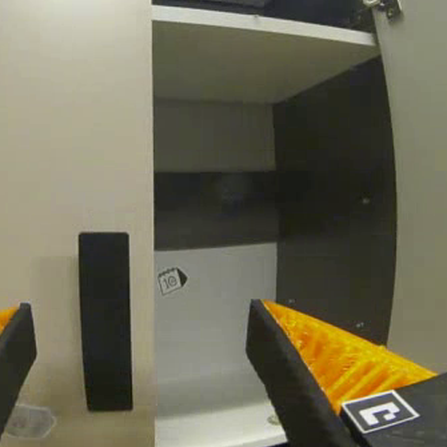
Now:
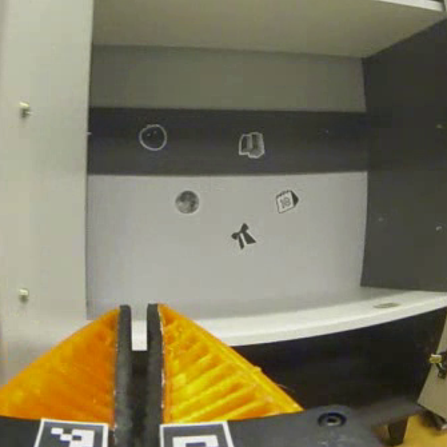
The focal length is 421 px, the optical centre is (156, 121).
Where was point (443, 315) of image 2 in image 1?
hidden
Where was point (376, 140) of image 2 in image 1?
[288, 208]
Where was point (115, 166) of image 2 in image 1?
out of view
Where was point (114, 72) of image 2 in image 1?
out of view
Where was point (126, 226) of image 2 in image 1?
out of view
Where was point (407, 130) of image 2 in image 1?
[323, 196]
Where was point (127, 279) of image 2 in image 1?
out of view
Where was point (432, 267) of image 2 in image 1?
hidden
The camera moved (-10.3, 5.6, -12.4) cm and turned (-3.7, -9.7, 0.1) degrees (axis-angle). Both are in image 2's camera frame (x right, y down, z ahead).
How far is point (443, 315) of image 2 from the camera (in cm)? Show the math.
Match in image 1: hidden, so can't triangulate
Depth ≈ 40.5 cm
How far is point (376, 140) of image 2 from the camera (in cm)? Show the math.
Match in image 1: (288, 208)
Lens distortion: too large to triangulate
Depth ≈ 64.3 cm
